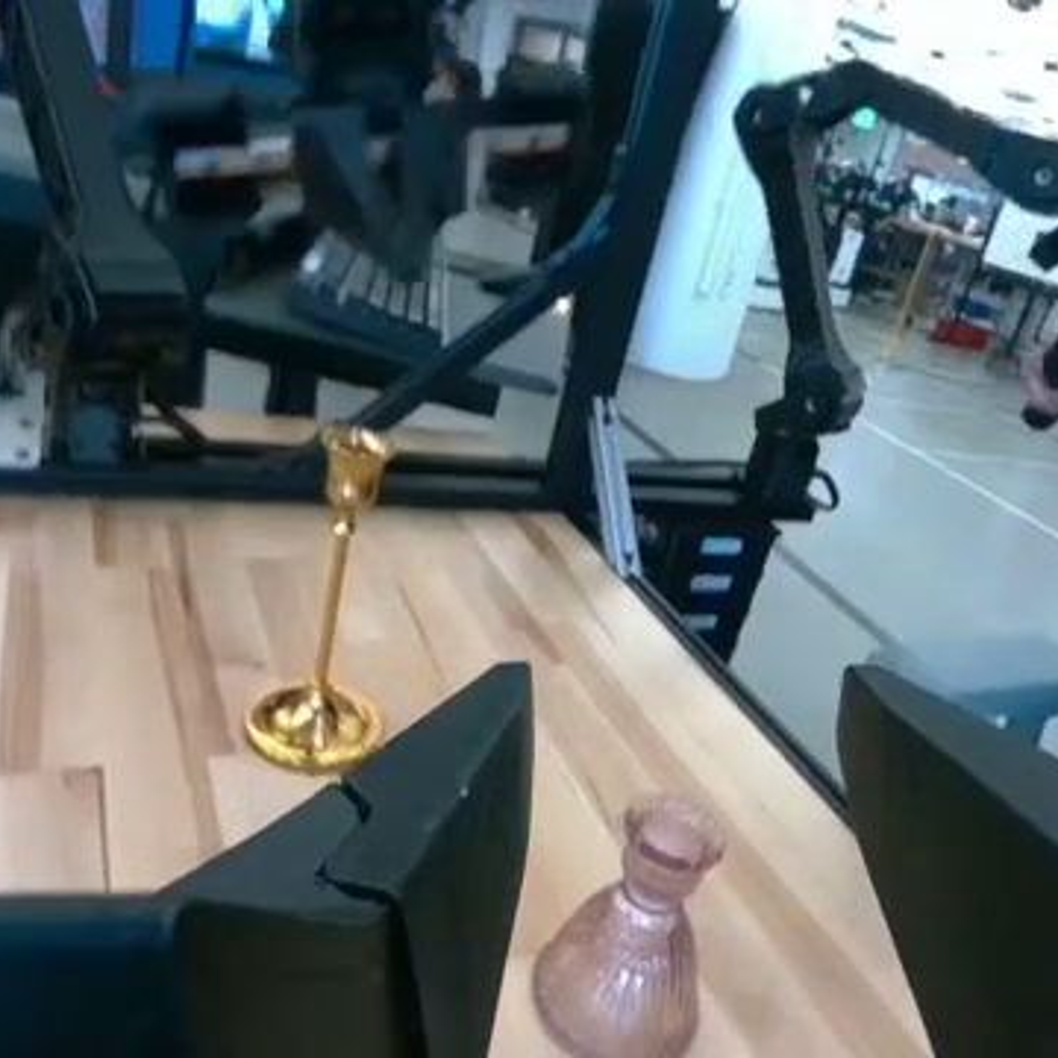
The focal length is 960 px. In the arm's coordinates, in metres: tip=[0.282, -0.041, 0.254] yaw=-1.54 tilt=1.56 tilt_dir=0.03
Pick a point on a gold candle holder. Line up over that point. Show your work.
Gold candle holder: at (312, 724)
Spot straight below the gripper: below the image
Error right in the image ≈ -0.118 m
Error up in the image ≈ 0.316 m
Image right, in the arm's axes = (cos(yaw), sin(yaw)) = (cos(-1.54), sin(-1.54)) = (0.031, -1.000)
Image up, in the arm's axes = (-sin(yaw), cos(yaw)) = (1.000, 0.031)
Move = error right × image right + error up × image up = -0.118 × (0.031, -1.000) + 0.316 × (1.000, 0.031) = (0.312, 0.128) m
New position = tip + move = (0.282, -0.041) + (0.312, 0.128) = (0.594, 0.087) m
Distance to move = √(0.312² + 0.128²) = 0.337 m
Already lined up (within 0.02 m)? 0.337 ≥ 0.02, so no
